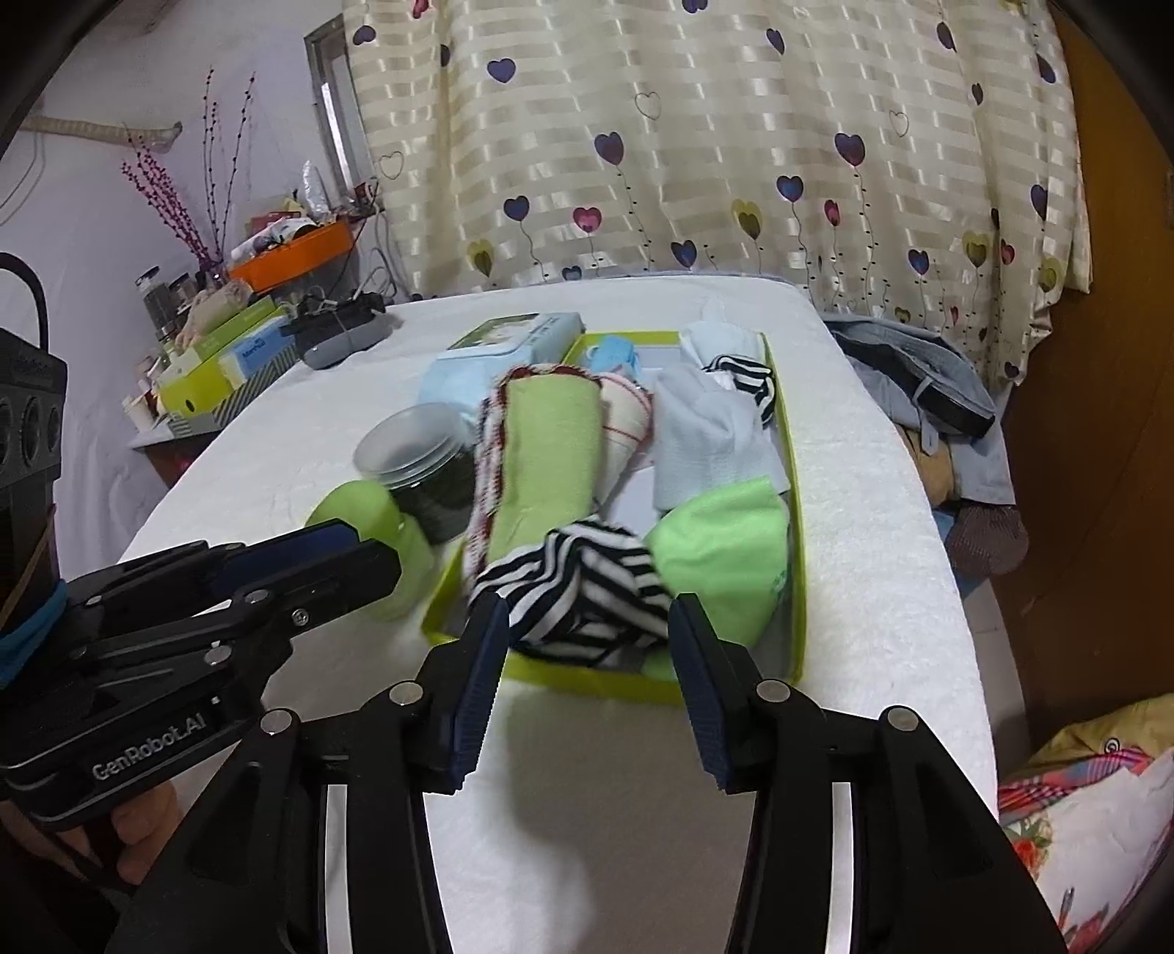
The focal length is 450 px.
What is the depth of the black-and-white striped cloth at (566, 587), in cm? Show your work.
True size ≈ 5.4 cm
Endpoints: (547, 533), (593, 664)
Size in pixels = √((593 - 547)² + (664 - 533)²) = 139 px
Depth = focal length × true size / size in pixels = 450 × 5.4 / 139 = 17.5 cm
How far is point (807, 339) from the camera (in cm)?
37.8
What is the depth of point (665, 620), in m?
0.163
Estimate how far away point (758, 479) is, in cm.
17.9
